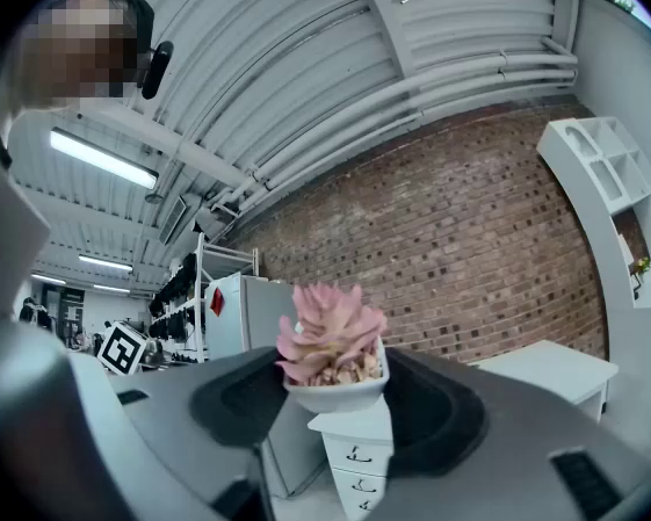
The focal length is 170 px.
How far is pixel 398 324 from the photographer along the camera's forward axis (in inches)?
40.21

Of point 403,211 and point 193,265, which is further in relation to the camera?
point 193,265

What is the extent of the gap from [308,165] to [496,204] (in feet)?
5.045

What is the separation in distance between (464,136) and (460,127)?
0.126 meters

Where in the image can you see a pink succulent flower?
[328, 334]

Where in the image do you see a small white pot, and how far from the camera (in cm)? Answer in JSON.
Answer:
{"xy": [339, 392], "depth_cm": 7.2}

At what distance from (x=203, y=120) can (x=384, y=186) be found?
181.3 centimetres

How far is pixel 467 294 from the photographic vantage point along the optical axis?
2.745ft

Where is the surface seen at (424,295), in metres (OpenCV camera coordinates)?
(0.610, 0.218, 0.975)

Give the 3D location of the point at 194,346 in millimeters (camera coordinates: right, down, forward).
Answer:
(-1088, 698, 1180)

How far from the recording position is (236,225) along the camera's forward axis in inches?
94.52

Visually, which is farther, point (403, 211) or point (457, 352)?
point (403, 211)

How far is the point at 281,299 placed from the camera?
1228 mm

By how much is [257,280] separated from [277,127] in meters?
1.502

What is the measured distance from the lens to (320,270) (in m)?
1.429

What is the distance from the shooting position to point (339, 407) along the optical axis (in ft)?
0.269

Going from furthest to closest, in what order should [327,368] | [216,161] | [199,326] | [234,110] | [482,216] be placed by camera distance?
[216,161] → [234,110] → [199,326] → [482,216] → [327,368]

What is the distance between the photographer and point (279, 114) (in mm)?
1359

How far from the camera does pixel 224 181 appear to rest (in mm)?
1711
